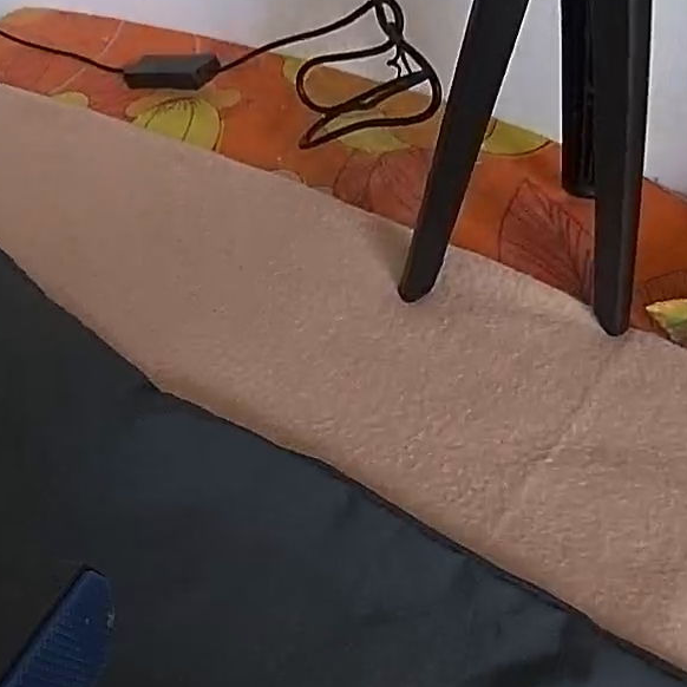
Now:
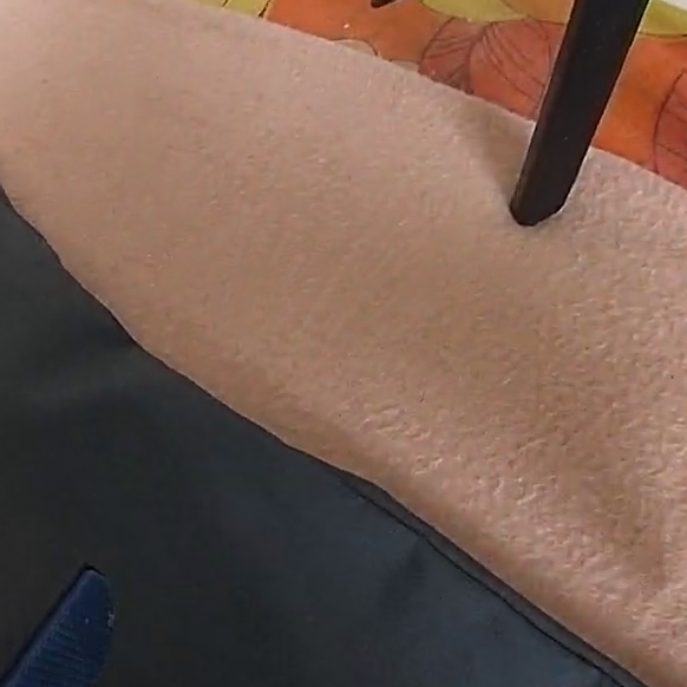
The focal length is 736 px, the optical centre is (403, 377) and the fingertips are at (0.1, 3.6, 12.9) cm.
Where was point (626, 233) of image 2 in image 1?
[476, 302]
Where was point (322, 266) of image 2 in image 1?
[271, 329]
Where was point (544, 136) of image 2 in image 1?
[417, 239]
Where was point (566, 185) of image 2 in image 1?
[434, 273]
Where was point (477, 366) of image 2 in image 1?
[382, 391]
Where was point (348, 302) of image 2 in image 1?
[293, 354]
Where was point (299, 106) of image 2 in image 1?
[245, 220]
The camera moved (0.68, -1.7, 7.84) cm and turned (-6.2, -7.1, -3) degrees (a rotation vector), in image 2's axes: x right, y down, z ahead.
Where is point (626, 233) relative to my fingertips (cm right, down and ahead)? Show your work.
In image 1: (476, 302)
Lens distortion: too large to triangulate
Depth by eye ≈ 15.0 cm
Right of the camera ≈ 4.8 cm
Down from the camera ≈ -3.1 cm
Offset = (right, down, depth) − fingertips = (4.8, -3.1, 15.0) − (0.1, 3.6, 12.9) = (4.7, -6.7, 2.1) cm
Would closing now pinch that exact spot? no
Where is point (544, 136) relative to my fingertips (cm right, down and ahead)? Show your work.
In image 1: (417, 239)
Lens distortion: too large to triangulate
Depth by eye ≈ 14.4 cm
Right of the camera ≈ 2.9 cm
Down from the camera ≈ -5.0 cm
Offset = (right, down, depth) − fingertips = (2.9, -5.0, 14.4) − (0.1, 3.6, 12.9) = (2.8, -8.6, 1.5) cm
Would closing now pinch that exact spot? no
